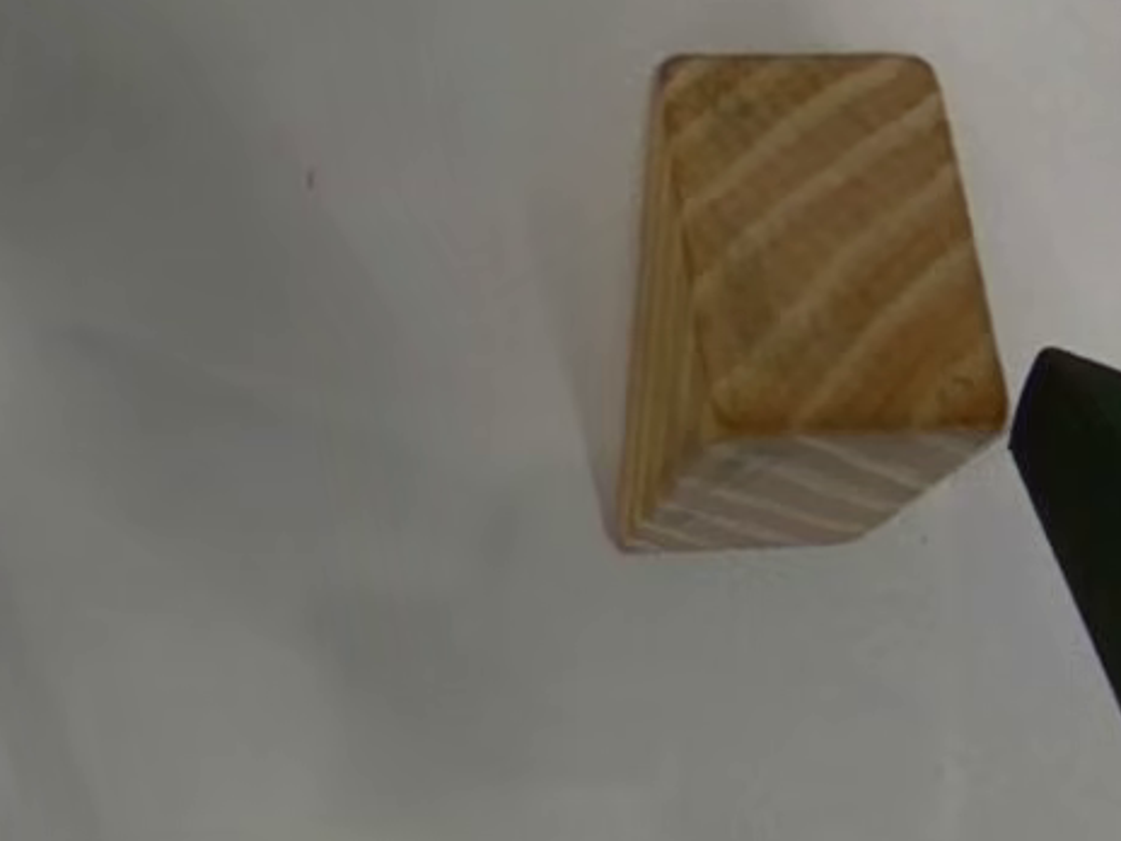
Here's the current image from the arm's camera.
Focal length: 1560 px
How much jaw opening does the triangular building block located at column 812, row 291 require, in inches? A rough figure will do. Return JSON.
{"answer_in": 1}
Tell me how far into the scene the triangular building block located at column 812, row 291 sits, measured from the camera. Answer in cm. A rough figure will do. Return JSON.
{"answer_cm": 13}
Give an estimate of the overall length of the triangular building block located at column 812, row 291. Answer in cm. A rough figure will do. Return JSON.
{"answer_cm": 5}
